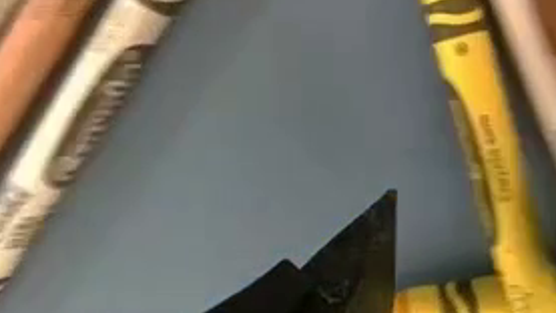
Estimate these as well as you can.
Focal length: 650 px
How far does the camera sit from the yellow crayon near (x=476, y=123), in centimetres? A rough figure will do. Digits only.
10
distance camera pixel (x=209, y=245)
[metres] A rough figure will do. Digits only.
0.12
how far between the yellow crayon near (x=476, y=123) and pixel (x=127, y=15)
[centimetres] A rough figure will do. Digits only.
6
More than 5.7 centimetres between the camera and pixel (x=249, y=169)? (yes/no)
Yes
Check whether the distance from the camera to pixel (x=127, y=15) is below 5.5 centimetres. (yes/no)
No
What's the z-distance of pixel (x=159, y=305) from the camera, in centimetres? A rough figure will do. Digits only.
13
